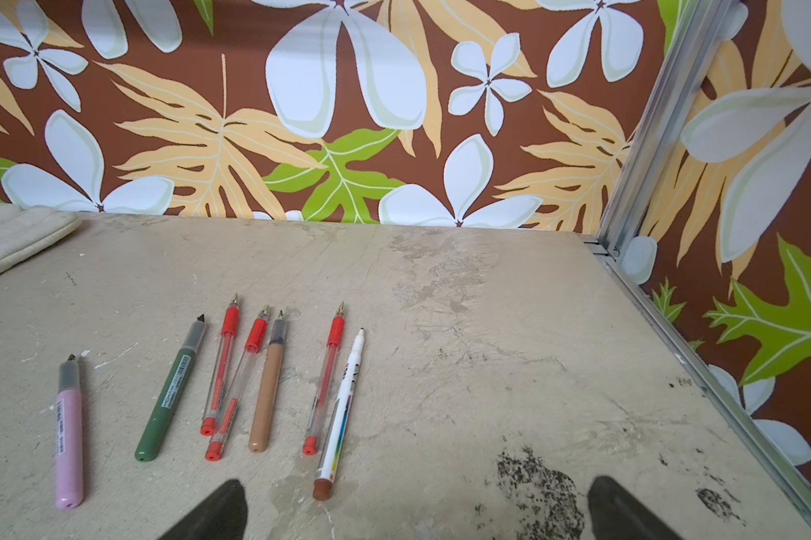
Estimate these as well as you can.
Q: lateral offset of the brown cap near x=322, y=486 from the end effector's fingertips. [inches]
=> 2.0 to the left
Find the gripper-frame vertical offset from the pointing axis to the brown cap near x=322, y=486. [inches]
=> 3.2 down
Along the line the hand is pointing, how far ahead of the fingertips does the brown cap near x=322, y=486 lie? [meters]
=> 0.066
